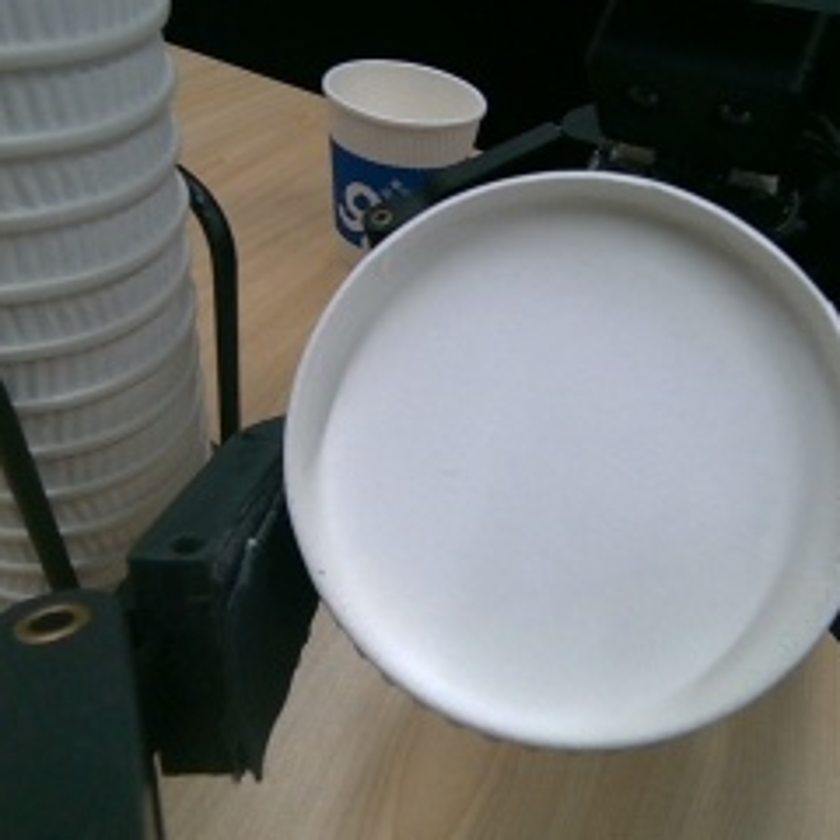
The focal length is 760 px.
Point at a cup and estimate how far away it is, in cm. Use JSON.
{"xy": [379, 148], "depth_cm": 36.4}
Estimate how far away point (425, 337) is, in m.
0.08
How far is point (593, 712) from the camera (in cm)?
7.2
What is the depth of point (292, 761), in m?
0.22
